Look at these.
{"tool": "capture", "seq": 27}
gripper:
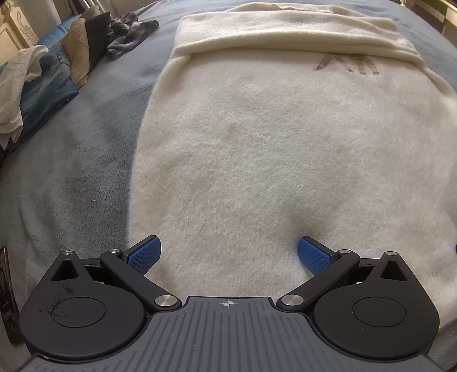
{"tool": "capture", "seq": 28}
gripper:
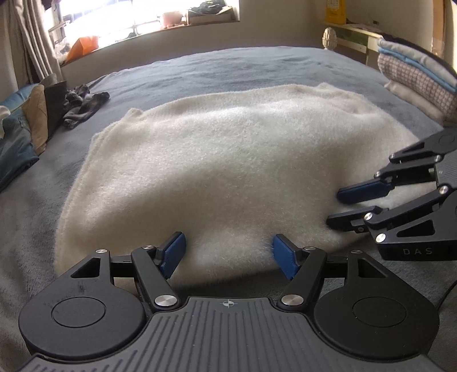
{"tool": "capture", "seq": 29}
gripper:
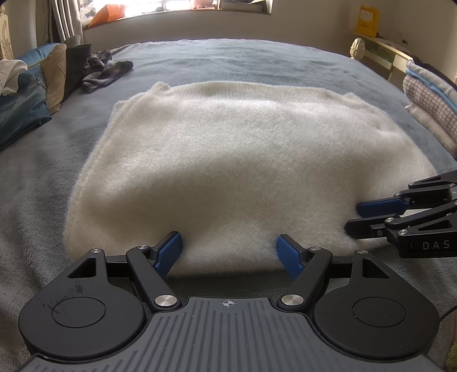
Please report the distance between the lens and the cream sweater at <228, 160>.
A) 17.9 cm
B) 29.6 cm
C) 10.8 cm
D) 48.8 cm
A)

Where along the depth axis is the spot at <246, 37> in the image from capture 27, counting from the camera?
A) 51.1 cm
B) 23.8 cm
B)

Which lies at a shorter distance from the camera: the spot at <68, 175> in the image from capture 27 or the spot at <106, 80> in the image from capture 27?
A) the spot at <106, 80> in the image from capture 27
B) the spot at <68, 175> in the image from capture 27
B)

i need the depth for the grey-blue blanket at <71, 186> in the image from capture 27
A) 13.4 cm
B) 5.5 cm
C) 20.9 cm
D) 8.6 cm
C)

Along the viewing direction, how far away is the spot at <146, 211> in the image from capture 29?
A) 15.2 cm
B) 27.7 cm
A)

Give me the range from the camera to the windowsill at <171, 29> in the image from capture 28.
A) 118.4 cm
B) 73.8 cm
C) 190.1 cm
A)

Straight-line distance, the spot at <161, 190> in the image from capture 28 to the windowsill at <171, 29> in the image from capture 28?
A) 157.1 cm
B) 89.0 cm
A)

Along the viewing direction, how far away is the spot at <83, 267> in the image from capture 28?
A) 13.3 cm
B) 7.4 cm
B)

